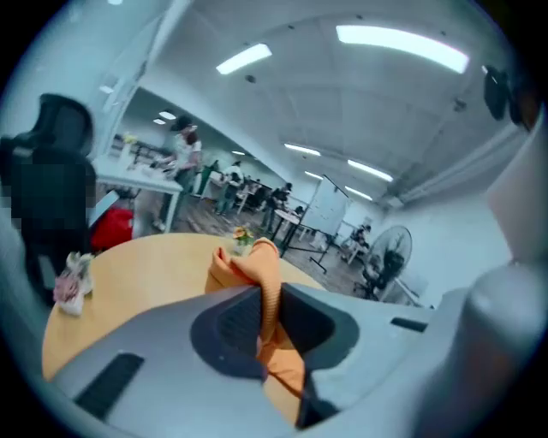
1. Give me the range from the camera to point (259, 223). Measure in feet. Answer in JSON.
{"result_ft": 13.4}
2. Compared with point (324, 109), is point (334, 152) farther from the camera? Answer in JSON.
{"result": true}
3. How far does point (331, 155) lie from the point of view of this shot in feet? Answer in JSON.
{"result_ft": 13.9}
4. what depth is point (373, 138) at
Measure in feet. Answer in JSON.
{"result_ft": 8.1}
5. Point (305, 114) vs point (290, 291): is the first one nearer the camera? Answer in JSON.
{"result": false}
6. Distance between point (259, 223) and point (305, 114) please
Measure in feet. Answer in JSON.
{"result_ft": 11.7}
